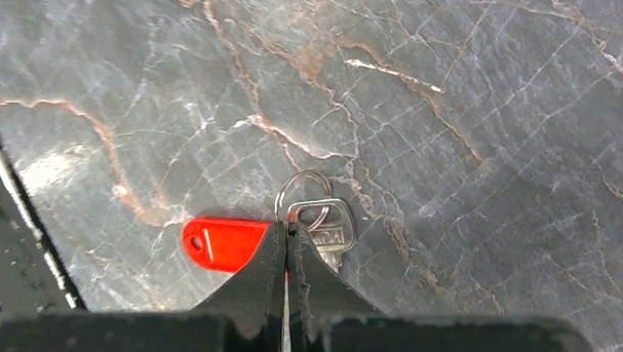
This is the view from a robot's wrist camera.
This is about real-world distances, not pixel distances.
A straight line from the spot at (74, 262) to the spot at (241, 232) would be 0.082 metres long.
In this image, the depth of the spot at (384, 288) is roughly 0.164 metres.
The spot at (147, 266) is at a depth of 0.181 metres.
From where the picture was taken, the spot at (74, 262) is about 0.188 metres away.
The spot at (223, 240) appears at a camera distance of 0.167 metres.
